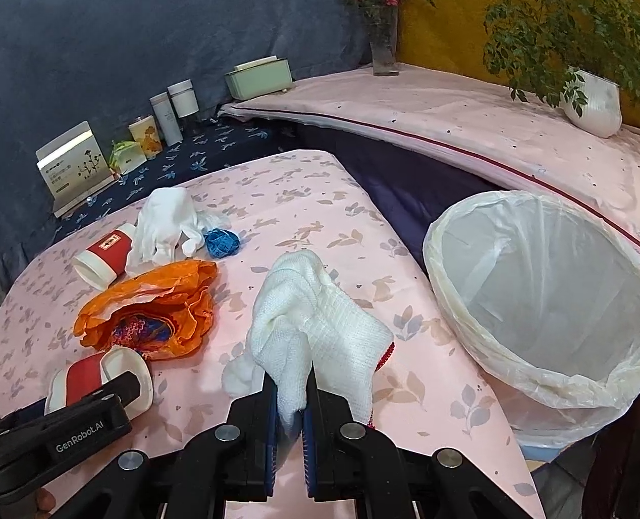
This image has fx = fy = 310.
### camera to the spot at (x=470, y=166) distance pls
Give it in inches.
Roughly 14.8 inches

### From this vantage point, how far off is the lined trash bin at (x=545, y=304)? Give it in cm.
Roughly 33.7 centimetres

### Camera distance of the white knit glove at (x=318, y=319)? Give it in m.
Roughly 0.139 metres

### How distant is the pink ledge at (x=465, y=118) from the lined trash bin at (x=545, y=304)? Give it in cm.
Roughly 33.8 centimetres

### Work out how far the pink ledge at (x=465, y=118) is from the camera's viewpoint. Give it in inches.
Roughly 18.7 inches

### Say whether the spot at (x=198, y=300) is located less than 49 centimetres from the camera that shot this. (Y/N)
Y

